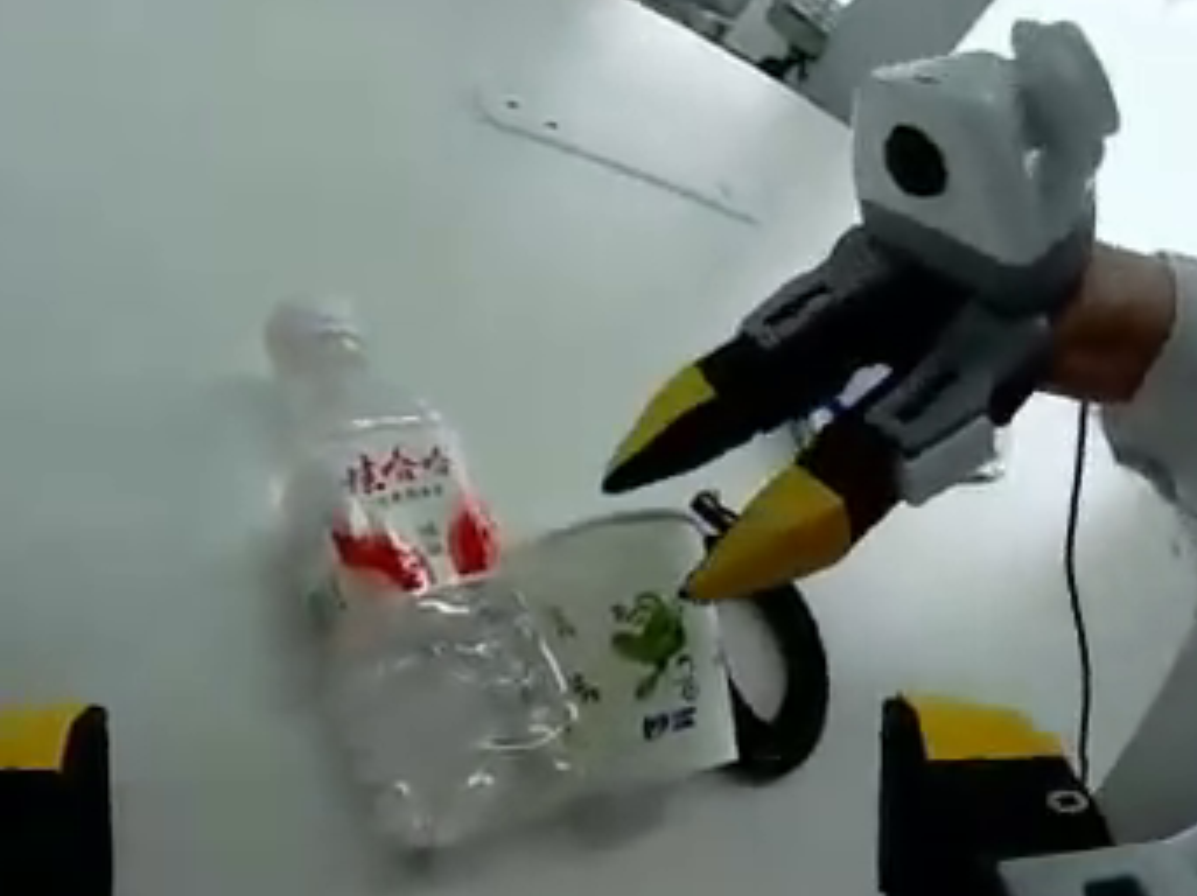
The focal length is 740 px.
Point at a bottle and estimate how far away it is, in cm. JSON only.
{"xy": [446, 684], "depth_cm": 18.0}
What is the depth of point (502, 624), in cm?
18.9
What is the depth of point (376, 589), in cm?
18.1
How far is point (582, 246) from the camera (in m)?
0.44
